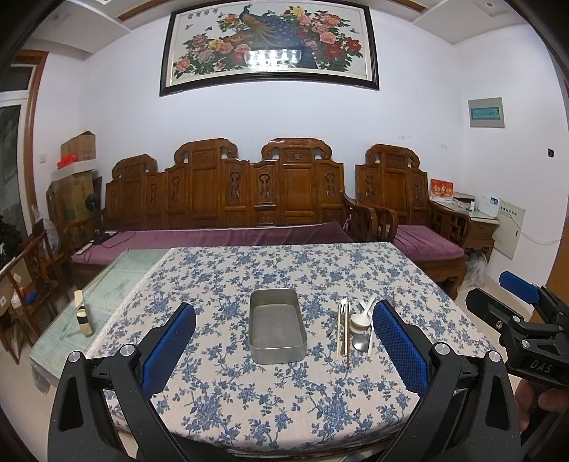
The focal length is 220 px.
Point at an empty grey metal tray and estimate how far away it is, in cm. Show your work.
Pixel: (277, 331)
Edge pixels: (248, 327), (304, 325)
Apparent size = √((304 - 248)² + (327 - 325)²) = 56 px
Real size ≈ 13.5 cm
Distance from the camera = focal length · real size / apparent size = 220 · 13.5 / 56 = 53.0 cm
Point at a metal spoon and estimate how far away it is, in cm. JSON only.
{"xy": [361, 343], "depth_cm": 44.8}
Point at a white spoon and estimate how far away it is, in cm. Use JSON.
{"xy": [361, 318], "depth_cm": 51.1}
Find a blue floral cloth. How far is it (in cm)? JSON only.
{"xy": [285, 409], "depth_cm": 30.8}
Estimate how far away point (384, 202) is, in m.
1.598
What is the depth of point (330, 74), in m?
1.313
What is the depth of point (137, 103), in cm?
130.4
